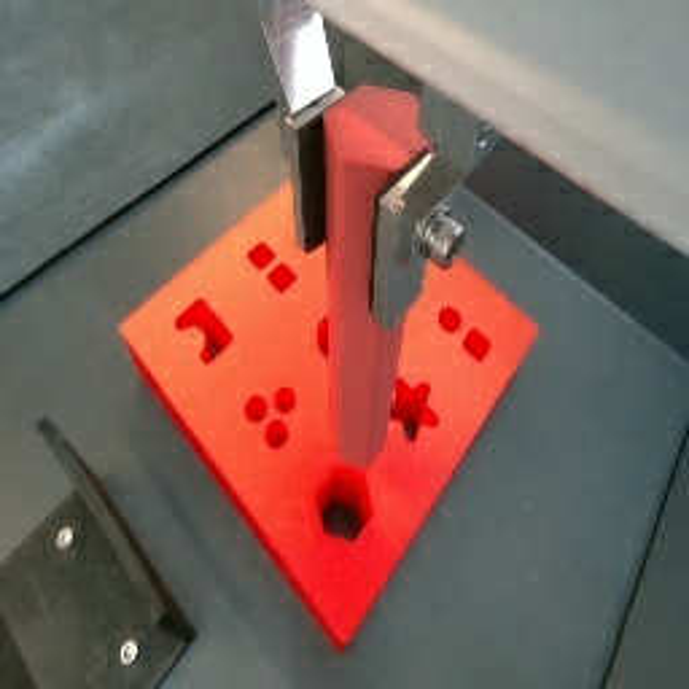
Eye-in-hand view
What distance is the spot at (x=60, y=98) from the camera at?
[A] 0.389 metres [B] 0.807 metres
[A]
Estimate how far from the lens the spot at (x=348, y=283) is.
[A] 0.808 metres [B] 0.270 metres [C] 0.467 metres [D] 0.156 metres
[D]
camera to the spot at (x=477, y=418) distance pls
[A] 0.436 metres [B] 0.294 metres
[B]
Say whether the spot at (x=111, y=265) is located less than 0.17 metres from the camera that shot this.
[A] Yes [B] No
[B]
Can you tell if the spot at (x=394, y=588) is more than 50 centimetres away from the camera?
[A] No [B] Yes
[A]
